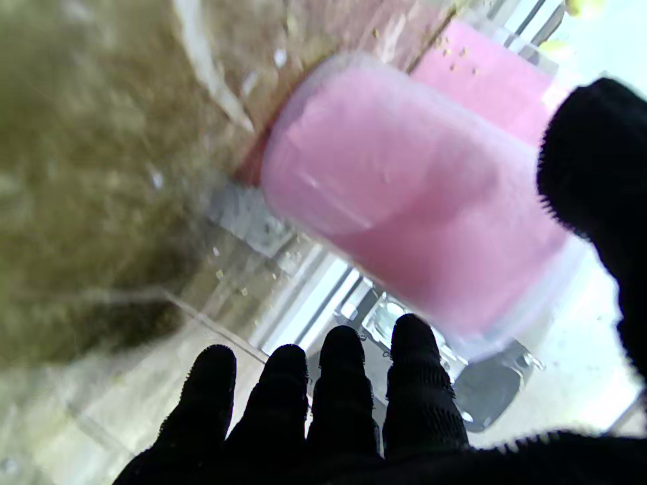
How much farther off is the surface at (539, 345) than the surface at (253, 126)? about 31.9 cm
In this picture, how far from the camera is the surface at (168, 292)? about 11.6 cm
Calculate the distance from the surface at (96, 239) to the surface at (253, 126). about 4.6 cm
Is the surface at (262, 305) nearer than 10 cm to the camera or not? no
